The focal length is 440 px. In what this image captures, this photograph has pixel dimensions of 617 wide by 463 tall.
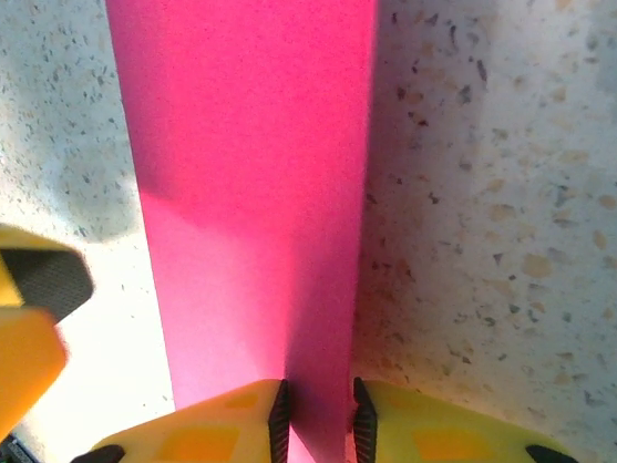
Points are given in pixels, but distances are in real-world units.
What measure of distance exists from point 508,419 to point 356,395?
0.030 metres

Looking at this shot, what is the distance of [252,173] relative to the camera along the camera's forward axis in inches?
3.42

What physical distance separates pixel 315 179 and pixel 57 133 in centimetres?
12.9

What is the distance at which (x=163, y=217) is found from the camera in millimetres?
122

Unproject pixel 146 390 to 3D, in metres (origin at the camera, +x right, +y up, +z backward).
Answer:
(-0.069, -0.068, -0.183)

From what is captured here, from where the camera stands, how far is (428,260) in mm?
81

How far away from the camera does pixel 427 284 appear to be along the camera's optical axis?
8.3 centimetres

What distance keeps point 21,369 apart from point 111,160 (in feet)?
0.251

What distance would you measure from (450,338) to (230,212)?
0.173ft

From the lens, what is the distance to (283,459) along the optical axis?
8.5 centimetres

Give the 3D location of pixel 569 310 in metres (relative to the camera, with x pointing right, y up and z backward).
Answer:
(0.042, -0.013, -0.068)

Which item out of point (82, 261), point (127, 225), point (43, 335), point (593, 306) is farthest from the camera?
point (127, 225)

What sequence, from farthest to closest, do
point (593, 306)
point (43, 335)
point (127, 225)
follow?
point (127, 225) → point (43, 335) → point (593, 306)

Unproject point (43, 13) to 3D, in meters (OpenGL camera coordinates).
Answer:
(-0.084, 0.069, -0.140)

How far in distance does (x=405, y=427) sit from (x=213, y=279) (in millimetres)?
62

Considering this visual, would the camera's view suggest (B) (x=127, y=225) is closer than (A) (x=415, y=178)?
No

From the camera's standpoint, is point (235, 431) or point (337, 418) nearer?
point (235, 431)

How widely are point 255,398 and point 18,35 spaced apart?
15.7cm

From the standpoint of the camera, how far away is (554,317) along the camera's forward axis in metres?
0.070

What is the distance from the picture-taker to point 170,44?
9.7cm

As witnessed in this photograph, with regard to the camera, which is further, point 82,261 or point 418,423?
point 82,261

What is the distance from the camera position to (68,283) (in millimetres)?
128

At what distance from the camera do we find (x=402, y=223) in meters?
0.082
